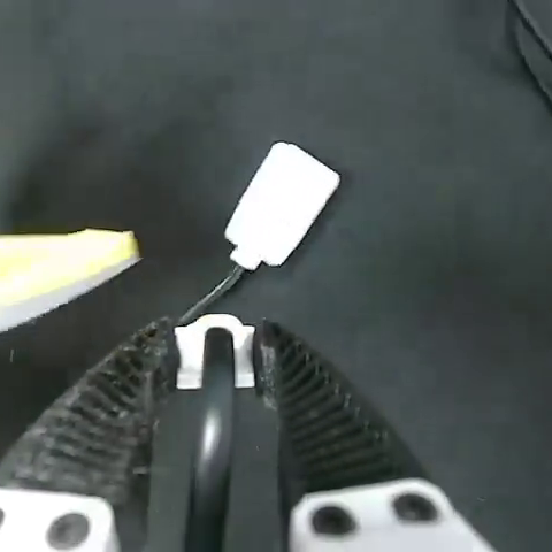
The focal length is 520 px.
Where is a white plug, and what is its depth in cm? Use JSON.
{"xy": [291, 186], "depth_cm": 22.7}
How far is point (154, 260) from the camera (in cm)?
25.3
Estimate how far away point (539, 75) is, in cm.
23.5
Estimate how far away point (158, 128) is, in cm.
24.2
